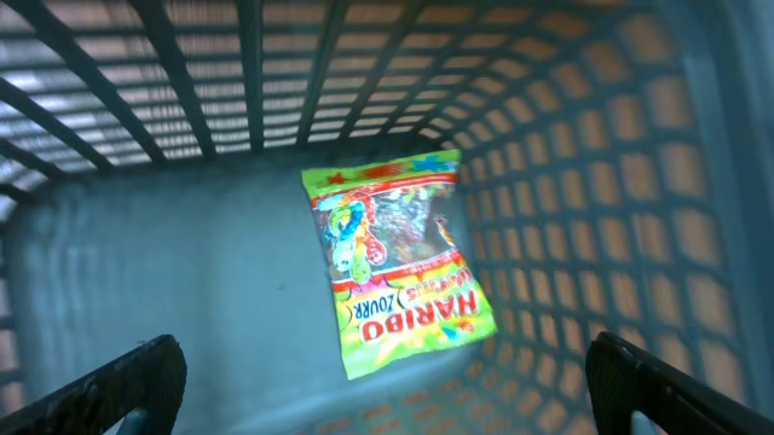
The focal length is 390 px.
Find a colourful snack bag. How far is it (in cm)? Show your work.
Location: (413, 306)
Opposite edges: (380, 164), (422, 352)
Size in the image = sqrt((422 - 380)^2 + (352 - 164)^2) = 193 px
Actual size: about 17.4 cm
Distance from the camera = focal length * actual size / size in the image = 390 * 17.4 / 193 = 35.2 cm
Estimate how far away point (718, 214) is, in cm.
18.7
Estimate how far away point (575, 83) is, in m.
0.24
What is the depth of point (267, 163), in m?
0.33
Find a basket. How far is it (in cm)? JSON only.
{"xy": [178, 100], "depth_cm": 21.5}
